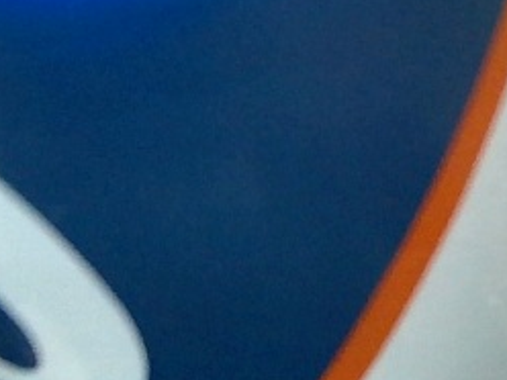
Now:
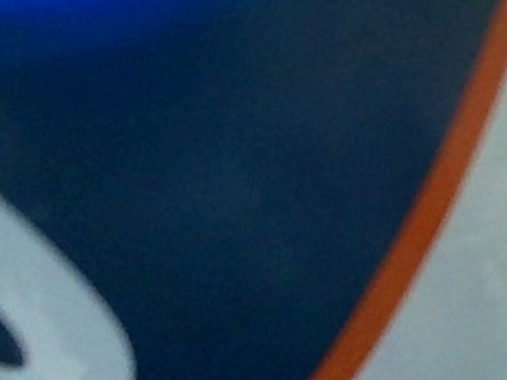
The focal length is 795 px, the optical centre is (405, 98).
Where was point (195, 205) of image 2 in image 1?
moved
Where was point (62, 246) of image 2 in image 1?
moved
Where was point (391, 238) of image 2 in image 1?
moved
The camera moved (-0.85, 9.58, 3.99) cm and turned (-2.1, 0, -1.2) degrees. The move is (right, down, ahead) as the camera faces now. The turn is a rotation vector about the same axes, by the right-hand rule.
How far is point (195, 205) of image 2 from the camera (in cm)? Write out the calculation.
Match in image 1: it moved, so can't triangulate
Estimated depth ≈ 7.3 cm
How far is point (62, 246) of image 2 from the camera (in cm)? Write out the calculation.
Match in image 1: it moved, so can't triangulate
Estimated depth ≈ 7.1 cm
